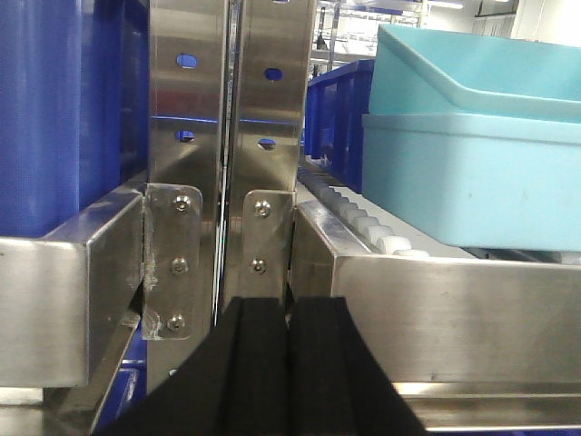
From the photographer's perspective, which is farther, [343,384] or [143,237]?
[143,237]

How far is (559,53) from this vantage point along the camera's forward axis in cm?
56.6

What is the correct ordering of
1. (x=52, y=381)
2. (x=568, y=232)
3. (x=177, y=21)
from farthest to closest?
1. (x=568, y=232)
2. (x=177, y=21)
3. (x=52, y=381)

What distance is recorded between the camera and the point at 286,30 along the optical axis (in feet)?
1.012

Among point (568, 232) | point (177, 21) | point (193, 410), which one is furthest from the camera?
point (568, 232)

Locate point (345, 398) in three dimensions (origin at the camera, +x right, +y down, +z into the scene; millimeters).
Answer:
(11, 34, 76)

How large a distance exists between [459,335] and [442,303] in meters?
0.020

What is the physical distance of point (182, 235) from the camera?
1.029 ft

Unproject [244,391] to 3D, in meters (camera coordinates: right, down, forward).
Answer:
(-0.006, 0.033, 0.078)

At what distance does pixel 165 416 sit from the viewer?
0.231ft

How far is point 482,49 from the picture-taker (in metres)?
0.561

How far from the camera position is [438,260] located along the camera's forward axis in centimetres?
23.3

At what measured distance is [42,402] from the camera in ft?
0.847

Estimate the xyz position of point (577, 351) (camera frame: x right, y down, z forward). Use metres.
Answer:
(0.140, 0.071, 0.211)

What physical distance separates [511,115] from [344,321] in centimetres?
30.4

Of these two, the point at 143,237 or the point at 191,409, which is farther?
the point at 143,237

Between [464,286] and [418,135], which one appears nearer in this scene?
[464,286]

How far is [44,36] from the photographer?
227 millimetres

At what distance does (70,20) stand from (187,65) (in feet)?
0.220

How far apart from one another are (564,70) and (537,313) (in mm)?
453

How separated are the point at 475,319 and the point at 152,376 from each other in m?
0.293

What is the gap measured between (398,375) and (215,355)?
0.177m

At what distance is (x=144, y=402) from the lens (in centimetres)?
7.3
